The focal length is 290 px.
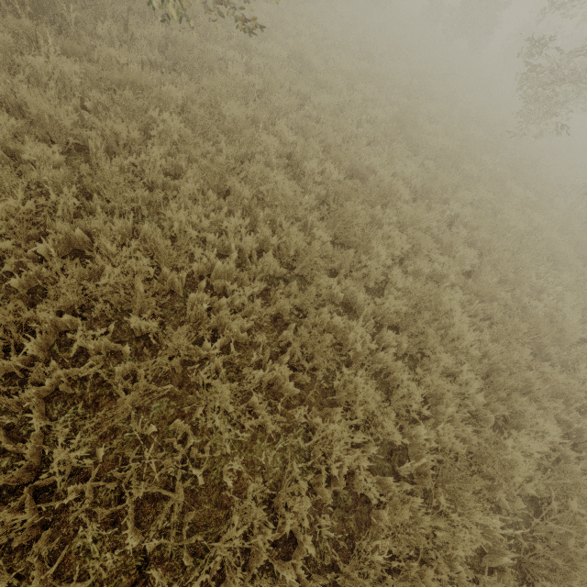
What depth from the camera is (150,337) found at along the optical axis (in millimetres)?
3361

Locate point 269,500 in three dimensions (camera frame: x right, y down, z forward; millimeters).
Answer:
(-241, 2051, 2910)

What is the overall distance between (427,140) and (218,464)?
10015mm

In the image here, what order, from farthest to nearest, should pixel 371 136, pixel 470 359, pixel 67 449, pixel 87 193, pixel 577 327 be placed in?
1. pixel 371 136
2. pixel 577 327
3. pixel 470 359
4. pixel 87 193
5. pixel 67 449

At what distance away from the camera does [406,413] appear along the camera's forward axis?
12.4 ft

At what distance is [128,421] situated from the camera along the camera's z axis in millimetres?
2857

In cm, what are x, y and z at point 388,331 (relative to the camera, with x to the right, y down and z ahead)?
(143, 57, 441)

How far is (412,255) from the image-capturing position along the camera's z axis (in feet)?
18.4

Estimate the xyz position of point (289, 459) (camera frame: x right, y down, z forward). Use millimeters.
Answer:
(-41, 1644, 2898)

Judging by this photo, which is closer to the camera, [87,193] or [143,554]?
[143,554]

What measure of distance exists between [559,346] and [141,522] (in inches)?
299

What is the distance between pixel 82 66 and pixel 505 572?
9.63 metres

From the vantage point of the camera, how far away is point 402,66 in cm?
1377

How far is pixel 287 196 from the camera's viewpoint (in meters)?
4.72

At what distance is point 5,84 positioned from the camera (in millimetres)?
4051

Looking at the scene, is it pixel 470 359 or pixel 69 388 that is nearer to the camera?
pixel 69 388

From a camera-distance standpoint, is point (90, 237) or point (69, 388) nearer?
point (69, 388)

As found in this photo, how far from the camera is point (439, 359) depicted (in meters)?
4.41

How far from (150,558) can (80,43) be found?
8387 millimetres

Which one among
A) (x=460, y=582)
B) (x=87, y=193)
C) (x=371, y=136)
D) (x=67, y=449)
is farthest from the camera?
(x=371, y=136)

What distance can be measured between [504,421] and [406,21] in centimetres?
2791

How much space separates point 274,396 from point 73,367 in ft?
6.92

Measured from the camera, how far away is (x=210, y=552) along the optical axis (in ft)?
8.37
